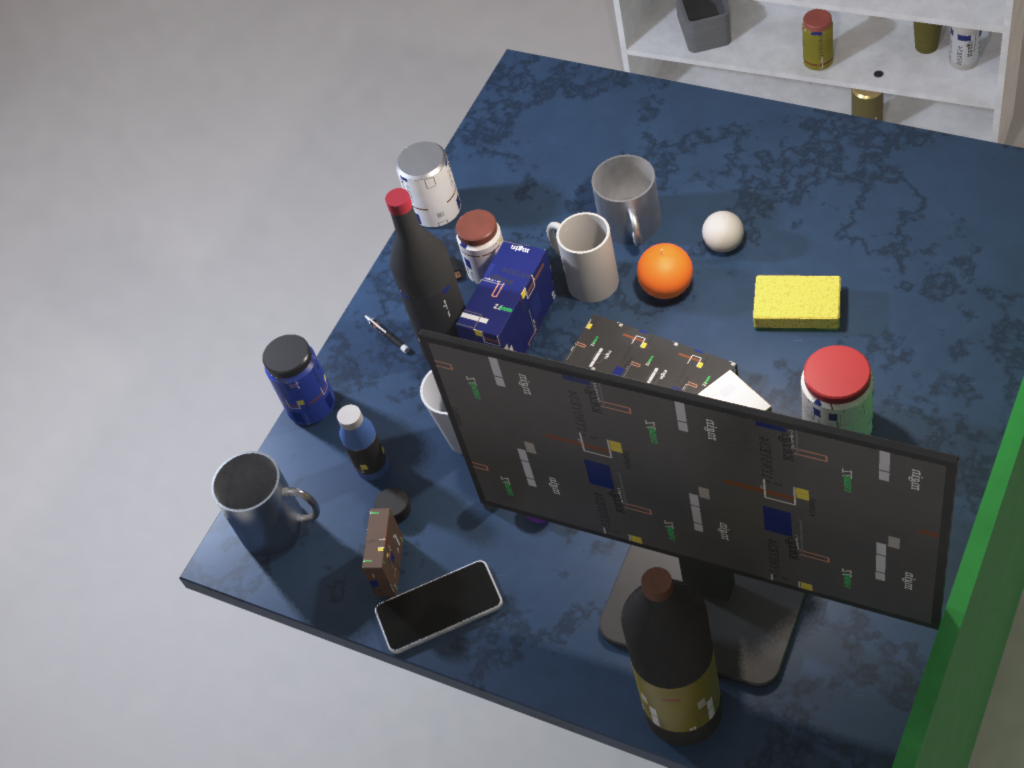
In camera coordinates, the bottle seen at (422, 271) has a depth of 1.93 meters.
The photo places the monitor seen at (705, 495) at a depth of 1.59 meters.
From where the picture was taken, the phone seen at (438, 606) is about 1.86 meters away.
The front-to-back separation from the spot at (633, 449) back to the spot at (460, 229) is 0.52 meters.
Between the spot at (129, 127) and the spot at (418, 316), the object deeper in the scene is the spot at (129, 127).
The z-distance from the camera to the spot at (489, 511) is 1.94 meters.
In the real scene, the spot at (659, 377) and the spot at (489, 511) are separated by 0.28 meters, point to point.
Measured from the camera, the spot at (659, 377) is 1.98 meters away.
